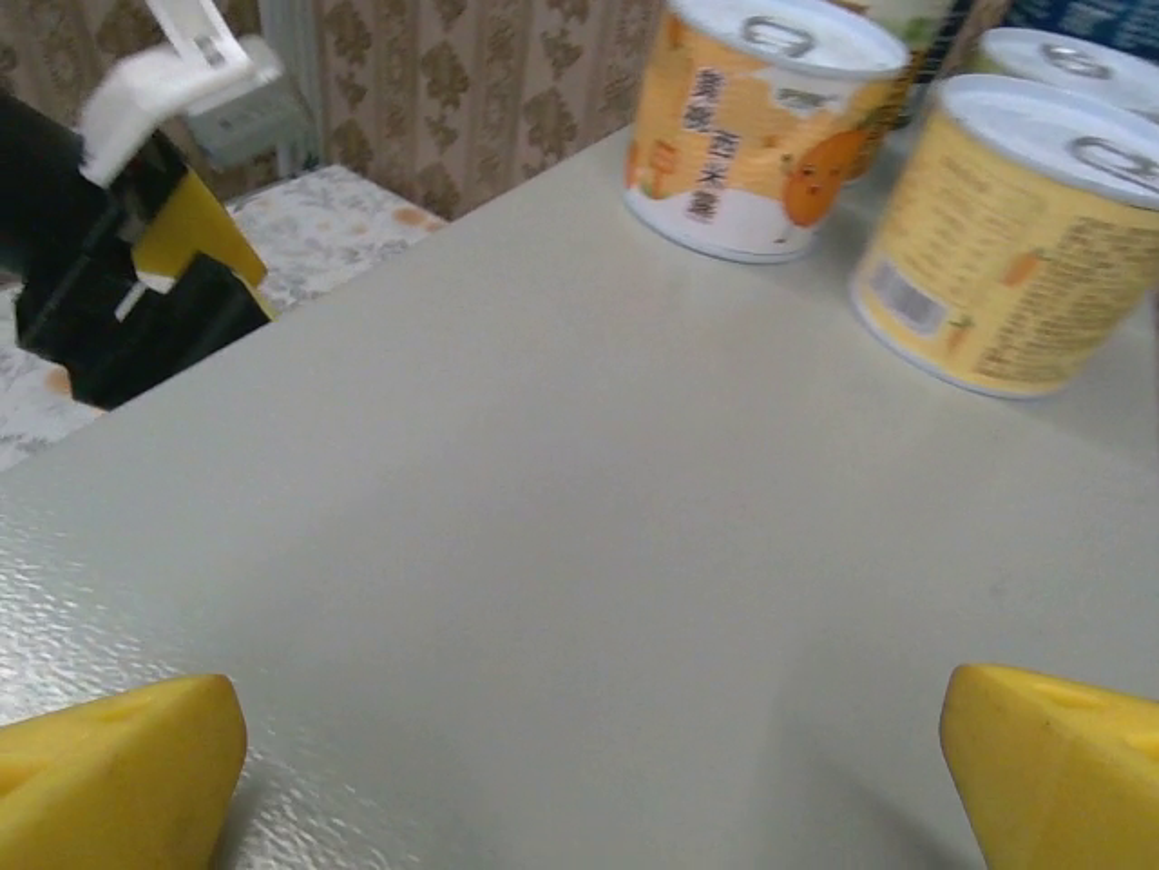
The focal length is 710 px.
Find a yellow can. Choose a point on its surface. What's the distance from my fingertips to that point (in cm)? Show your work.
Where the fingertips would meet: pixel (593, 704), depth ~ 9.3 cm
Yellow can: pixel (1011, 254), depth ~ 17.6 cm
Ahead = object depth - fingertip depth = 17.6 - 9.3 = 8.3 cm
Right of the fingertips ~ 10.6 cm
Down from the fingertips ~ -8.1 cm
Distance = sqrt(ahead**2 + right**2 + down**2) = sqrt(8.3**2 + 10.6**2 + (-8.1)**2) = 15.7 cm
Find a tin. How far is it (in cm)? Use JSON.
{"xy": [1105, 73], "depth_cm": 24.3}
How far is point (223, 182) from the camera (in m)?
0.88
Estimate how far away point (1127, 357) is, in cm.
23.2
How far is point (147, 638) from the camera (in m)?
0.11
